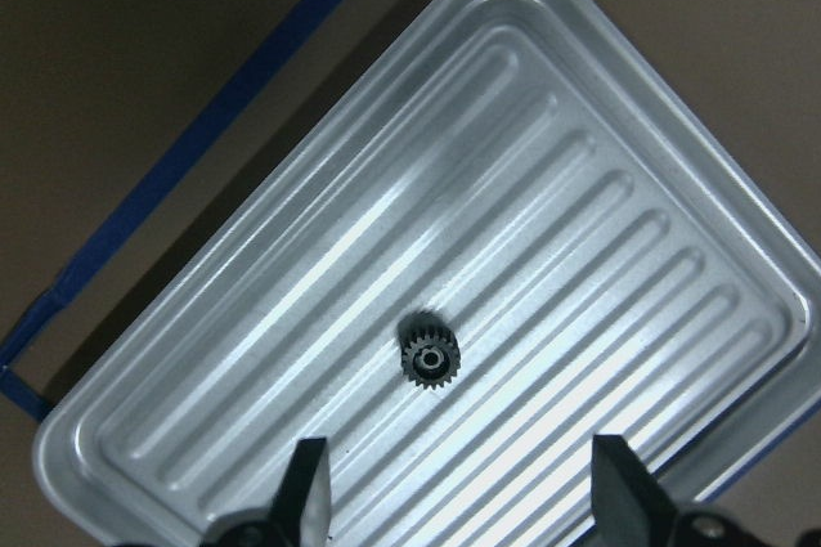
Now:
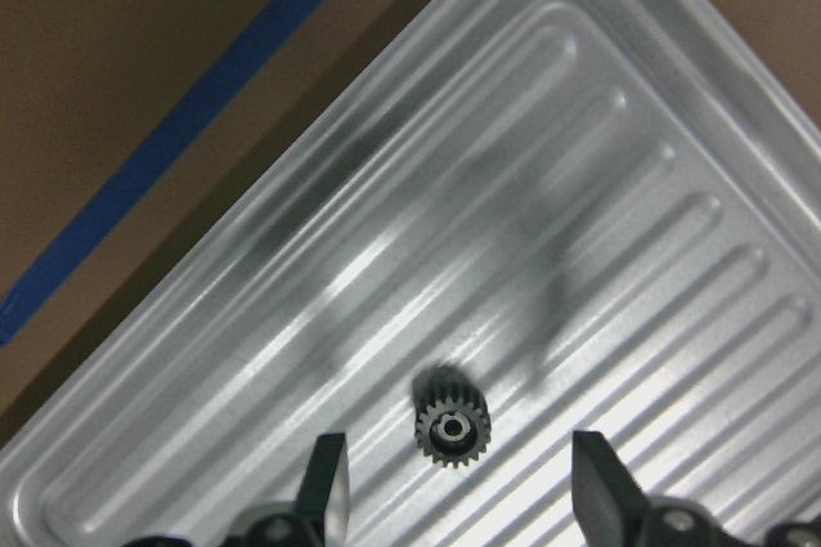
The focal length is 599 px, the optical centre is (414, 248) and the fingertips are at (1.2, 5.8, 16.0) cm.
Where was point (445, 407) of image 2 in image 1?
[425, 342]
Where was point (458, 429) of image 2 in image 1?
[435, 359]
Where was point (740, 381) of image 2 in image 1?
[651, 315]
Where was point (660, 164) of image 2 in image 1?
[585, 149]
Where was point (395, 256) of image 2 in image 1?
[381, 227]
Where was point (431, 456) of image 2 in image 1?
[414, 381]
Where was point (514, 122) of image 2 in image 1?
[471, 120]
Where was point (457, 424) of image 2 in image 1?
[434, 356]
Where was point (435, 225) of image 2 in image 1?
[412, 201]
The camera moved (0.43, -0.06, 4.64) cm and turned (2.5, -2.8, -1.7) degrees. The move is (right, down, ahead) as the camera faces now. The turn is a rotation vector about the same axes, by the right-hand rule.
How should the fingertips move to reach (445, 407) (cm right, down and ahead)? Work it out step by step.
In image 1: (425, 342)
Lens distortion: small
Corrected for the turn = (425, 342) rotated by (-2.5, 2.8, 1.7) degrees = (451, 370)
Shift in y = 370 − 407 = -37 px
Pixels from centre = 370 − 248 = 122 px
Depth = (focal length × move down − pixels from centre × move ahead) / shift = (599 × (-0.06) − 122 × 4.64) / (-37) = (-35.94 − 566.08) / (-37) = -602.02 / (-37) = 16.3 cm
Right of the camera = (x − centre x) × depth / focal length = (445 − 414) × 16.3 / 599 = 0.8 cm
Down from the camera = (y − centre y) × depth / focal length = (407 − 248) × 16.3 / 599 = 4.3 cm
Offset = (right, down, depth) − fingertips = (0.8, 4.3, 16.3) − (1.2, 5.8, 16.0) = (-0.4, -1.5, 0.3) cm
If I closed now, would that point be between the fingertips? maybe
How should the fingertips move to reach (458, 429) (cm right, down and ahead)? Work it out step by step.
In image 1: (435, 359)
Lens distortion: small
Corrected for the turn = (435, 359) rotated by (-2.5, 2.8, 1.7) degrees = (461, 388)
Shift in y = 388 − 429 = -41 px
Pixels from centre = 388 − 248 = 140 px
Depth = (focal length × move down − pixels from centre × move ahead) / shift = (599 × (-0.06) − 140 × 4.64) / (-41) = (-35.94 − 649.6) / (-41) = -685.54 / (-41) = 16.7 cm
Right of the camera = (x − centre x) × depth / focal length = (458 − 414) × 16.7 / 599 = 1.2 cm
Down from the camera = (y − centre y) × depth / focal length = (429 − 248) × 16.7 / 599 = 5.0 cm
Offset = (right, down, depth) − fingertips = (1.2, 5.0, 16.7) − (1.2, 5.8, 16.0) = (0.0, -0.8, 0.7) cm
If I closed now, would that point be between the fingertips? maybe
